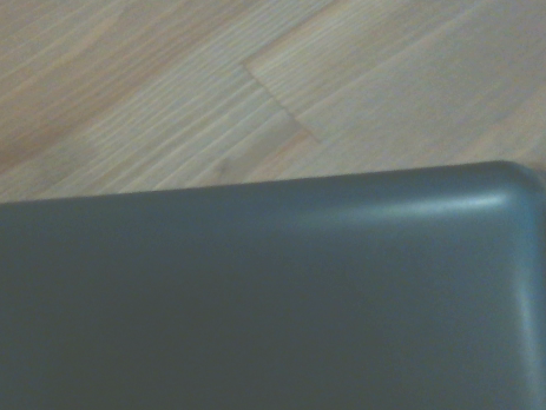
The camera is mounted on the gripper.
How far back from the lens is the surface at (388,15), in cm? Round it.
The depth is 31 centimeters.

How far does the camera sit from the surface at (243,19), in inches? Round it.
The surface at (243,19) sits about 12 inches away.

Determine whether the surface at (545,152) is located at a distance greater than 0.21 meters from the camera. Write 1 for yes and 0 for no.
1

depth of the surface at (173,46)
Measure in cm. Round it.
Depth: 29 centimeters.

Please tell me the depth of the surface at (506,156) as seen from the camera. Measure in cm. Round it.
29 centimeters, roughly.

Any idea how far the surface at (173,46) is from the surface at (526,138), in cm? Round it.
~15 centimeters

